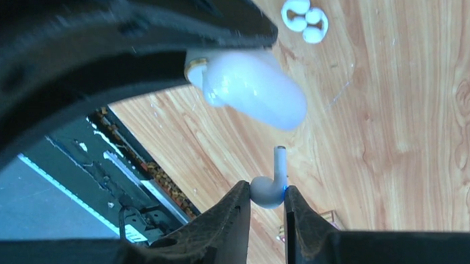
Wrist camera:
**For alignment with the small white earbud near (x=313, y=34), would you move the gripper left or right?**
right

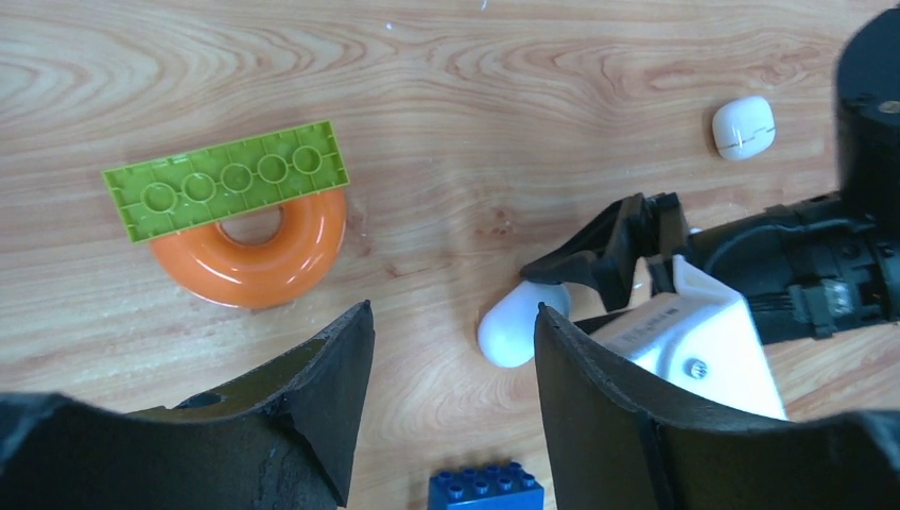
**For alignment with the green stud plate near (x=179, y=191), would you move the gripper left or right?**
left

